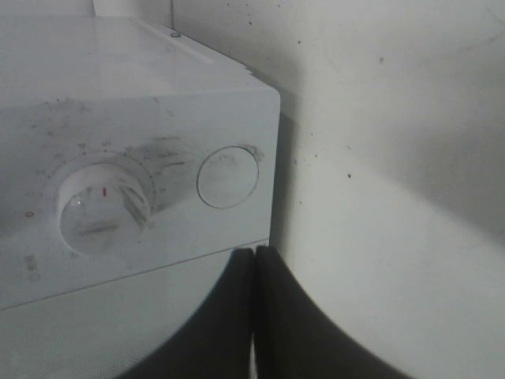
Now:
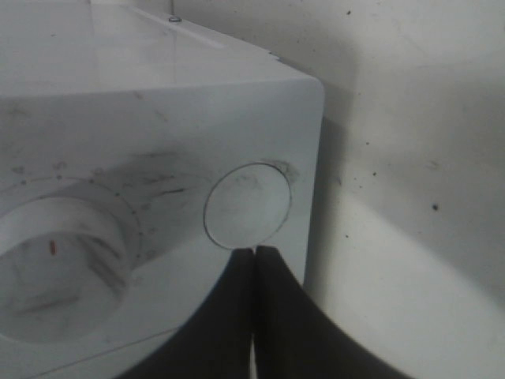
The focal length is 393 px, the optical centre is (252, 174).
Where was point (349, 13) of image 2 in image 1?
[299, 42]
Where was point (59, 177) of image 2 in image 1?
[105, 150]
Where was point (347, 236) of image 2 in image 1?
[301, 202]
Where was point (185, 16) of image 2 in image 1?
[184, 32]
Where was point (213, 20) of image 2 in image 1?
[207, 37]
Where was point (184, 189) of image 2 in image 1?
[184, 162]
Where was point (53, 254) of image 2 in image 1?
[104, 196]
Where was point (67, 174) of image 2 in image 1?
[110, 149]
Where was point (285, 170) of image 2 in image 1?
[253, 152]
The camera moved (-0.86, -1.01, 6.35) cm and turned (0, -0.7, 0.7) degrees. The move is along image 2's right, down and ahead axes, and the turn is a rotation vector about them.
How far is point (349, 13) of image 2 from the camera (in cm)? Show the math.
Match in image 1: (299, 42)
Lens distortion: small
Without the rotation = (299, 42) rotated by (0, 0.7, -0.7) degrees = (302, 41)
Parallax in x = 302 - 349 = -47 px
Pixels from centre = 302 - 252 = 50 px
Depth = (focal length × move right - pixels from centre × move ahead) / parallax = (393 × (-0.86) - 50 × 6.35) / (-47) = (-337.98 - 317.5) / (-47) = -655.48 / (-47) = 13.9 cm
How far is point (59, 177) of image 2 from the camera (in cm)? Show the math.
Match in image 1: (105, 150)
Lens distortion: small
Without the rotation = (105, 150) rotated by (0, 0.7, -0.7) degrees = (110, 152)
Parallax in x = 110 - 59 = 51 px
Pixels from centre = 110 - 252 = -142 px
Depth = (focal length × move right - pixels from centre × move ahead) / parallax = (393 × (-0.86) - (-142) × 6.35) / 51 = (-337.98 - (-901.7)) / 51 = 563.72 / 51 = 11.1 cm
